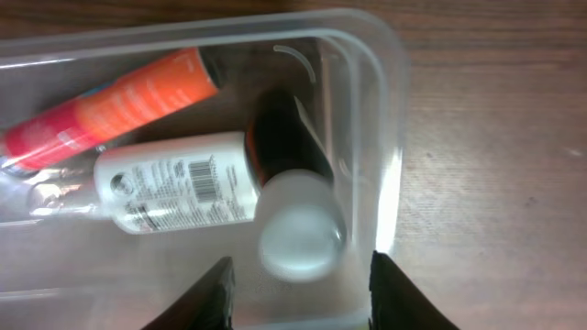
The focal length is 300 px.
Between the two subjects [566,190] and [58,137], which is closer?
[58,137]

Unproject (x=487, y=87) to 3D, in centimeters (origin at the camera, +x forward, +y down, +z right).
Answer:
(18.9, -4.9, 12.6)

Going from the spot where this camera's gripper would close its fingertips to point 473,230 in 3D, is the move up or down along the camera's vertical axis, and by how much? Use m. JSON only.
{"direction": "down", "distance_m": 0.020}

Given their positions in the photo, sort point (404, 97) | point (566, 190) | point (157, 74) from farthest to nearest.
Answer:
point (566, 190) → point (404, 97) → point (157, 74)

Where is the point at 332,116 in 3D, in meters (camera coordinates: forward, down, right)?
(0.195, -0.031, 0.027)

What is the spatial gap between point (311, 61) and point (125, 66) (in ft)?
0.365

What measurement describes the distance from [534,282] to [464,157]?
0.167m

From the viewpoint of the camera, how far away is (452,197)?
0.227 metres

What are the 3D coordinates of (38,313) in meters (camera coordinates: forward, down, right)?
(0.273, 0.138, -0.233)

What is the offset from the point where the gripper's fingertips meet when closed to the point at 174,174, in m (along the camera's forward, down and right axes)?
(0.078, -0.029, -0.067)

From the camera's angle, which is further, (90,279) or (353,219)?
(90,279)

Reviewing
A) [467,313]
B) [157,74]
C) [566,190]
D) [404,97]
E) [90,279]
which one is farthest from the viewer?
[467,313]

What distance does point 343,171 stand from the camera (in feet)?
0.702

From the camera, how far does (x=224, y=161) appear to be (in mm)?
169

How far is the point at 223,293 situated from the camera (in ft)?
0.264

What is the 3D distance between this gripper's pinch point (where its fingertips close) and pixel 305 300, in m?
0.203

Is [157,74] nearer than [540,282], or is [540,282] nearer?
[157,74]

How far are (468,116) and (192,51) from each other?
17.7 cm

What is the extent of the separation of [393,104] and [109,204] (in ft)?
0.620

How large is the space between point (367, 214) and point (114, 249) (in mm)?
207

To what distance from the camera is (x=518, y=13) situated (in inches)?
6.69

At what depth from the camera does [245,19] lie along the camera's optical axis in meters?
0.167

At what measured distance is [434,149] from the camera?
0.683ft

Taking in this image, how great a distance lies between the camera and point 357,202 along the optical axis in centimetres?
22.6

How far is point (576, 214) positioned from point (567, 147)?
68 mm

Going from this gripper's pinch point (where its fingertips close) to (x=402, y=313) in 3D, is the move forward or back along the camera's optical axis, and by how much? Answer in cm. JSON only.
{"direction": "back", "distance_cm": 2.9}

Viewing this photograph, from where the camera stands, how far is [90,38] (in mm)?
169
